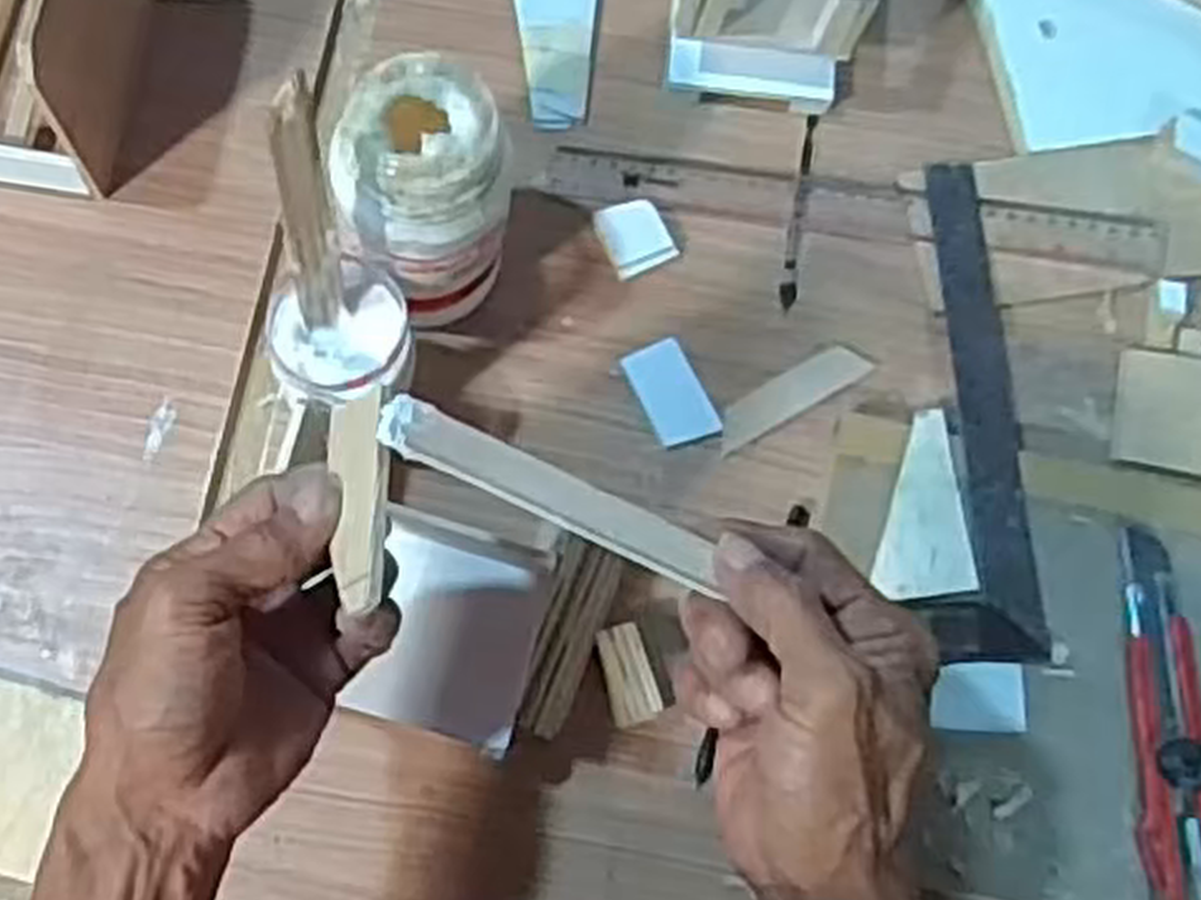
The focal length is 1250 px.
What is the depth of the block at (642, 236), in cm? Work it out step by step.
Opposite edges: (614, 203), (650, 273)
Real span: about 4.0 cm
Span in pixels = sqrt((650 - 614)^2 + (273 - 203)^2) = 79 px
Distance = focal length * real span / span in pixels = 1250 * 4.0 / 79 = 63.3 cm
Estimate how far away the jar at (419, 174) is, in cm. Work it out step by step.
Opposite edges: (421, 52), (421, 328)
Real span: about 12.6 cm
Span in pixels = 328 - 52 = 276 px
Distance = focal length * real span / span in pixels = 1250 * 12.6 / 276 = 57.1 cm
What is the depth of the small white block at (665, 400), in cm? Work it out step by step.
Opposite edges: (644, 346), (697, 445)
Real span: about 5.5 cm
Span in pixels = sqrt((697 - 644)^2 + (445 - 346)^2) = 112 px
Distance = focal length * real span / span in pixels = 1250 * 5.5 / 112 = 61.4 cm
